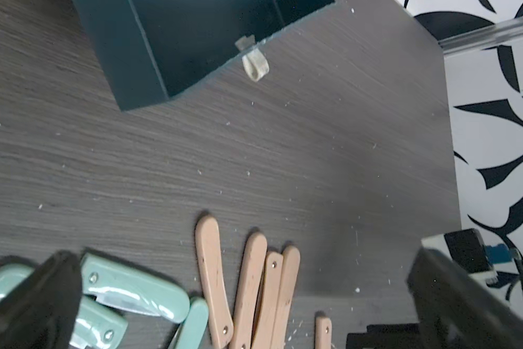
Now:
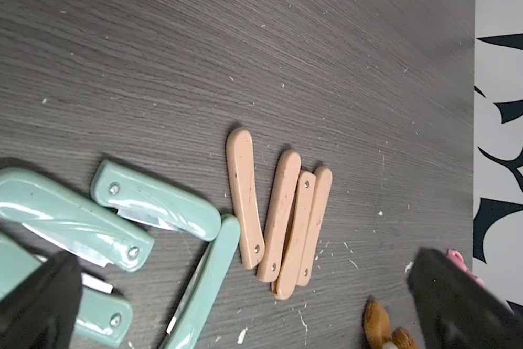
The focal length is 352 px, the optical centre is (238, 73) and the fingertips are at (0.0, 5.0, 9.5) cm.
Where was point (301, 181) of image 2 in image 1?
[268, 261]
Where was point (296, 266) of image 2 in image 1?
[266, 346]
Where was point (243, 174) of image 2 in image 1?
[210, 258]
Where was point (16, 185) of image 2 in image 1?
[14, 279]
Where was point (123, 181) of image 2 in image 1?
[101, 271]
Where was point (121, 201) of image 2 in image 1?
[100, 289]
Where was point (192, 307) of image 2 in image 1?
out of view
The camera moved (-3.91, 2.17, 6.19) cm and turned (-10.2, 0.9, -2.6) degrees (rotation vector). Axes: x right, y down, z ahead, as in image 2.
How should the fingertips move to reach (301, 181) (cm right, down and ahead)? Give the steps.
In image 1: (268, 261)
Lens distortion: small
Without the rotation = (268, 261) rotated by (10.2, -0.9, 2.6) degrees = (254, 188)
Disparity in x = 254 - 301 = -47 px
Pixels from centre = 254 - 238 = 16 px
Depth = (focal length * move right - pixels from centre * move ahead) / disparity = (352 * (-3.91) - 16 * 6.19) / (-47) = (-1376.32 - 99.04) / (-47) = -1475.36 / (-47) = 31.4 cm
Right of the camera: about 5.7 cm
Down from the camera: about 9.0 cm
Offset = (right, down, depth) - fingertips = (5.7, 9.0, 31.4) - (0.0, 5.0, 9.5) = (5.7, 4.0, 21.9) cm
Between the fingers? no
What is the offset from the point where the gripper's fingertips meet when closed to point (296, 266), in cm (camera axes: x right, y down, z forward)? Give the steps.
In image 1: (266, 346)
Lens distortion: small
Without the rotation = (266, 346) rotated by (10.2, -0.9, 2.6) degrees = (248, 258)
Disparity in x = 248 - 296 = -48 px
Pixels from centre = 248 - 238 = 10 px
Depth = (focal length * move right - pixels from centre * move ahead) / disparity = (352 * (-3.91) - 10 * 6.19) / (-48) = (-1376.32 - 61.9) / (-48) = -1438.22 / (-48) = 30.0 cm
Right of the camera: about 4.9 cm
Down from the camera: about 15.4 cm
Offset = (right, down, depth) - fingertips = (4.9, 15.4, 30.0) - (0.0, 5.0, 9.5) = (4.9, 10.4, 20.5) cm
Between the fingers? no
